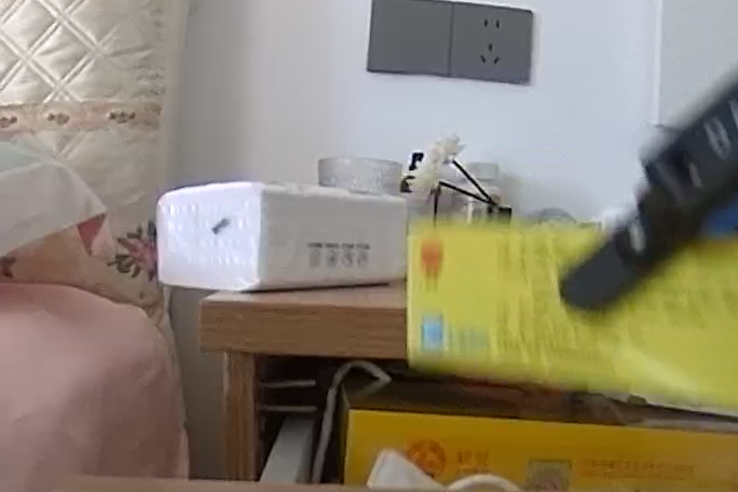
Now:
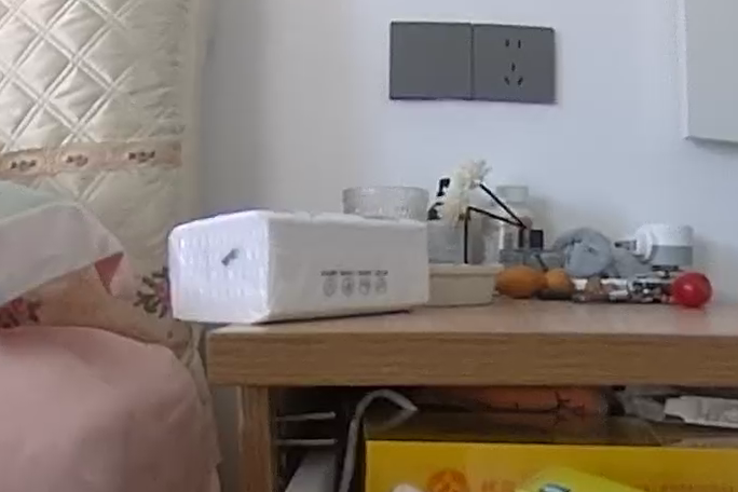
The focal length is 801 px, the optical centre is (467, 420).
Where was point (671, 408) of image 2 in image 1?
[635, 389]
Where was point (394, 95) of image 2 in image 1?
[372, 67]
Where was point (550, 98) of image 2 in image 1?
[525, 79]
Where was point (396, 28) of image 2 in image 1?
[378, 2]
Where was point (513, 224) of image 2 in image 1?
[482, 201]
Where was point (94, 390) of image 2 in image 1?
[75, 350]
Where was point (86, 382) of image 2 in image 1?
[68, 342]
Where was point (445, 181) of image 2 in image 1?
[418, 155]
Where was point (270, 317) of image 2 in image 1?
[259, 286]
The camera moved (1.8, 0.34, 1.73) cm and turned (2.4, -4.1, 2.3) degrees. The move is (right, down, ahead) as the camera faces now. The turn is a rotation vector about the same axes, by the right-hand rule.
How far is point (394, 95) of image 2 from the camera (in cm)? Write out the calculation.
Match in image 1: (372, 67)
Lens distortion: too large to triangulate
Estimated depth ~ 76.6 cm
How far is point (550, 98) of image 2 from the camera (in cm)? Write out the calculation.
Match in image 1: (525, 79)
Lens distortion: too large to triangulate
Estimated depth ~ 78.1 cm
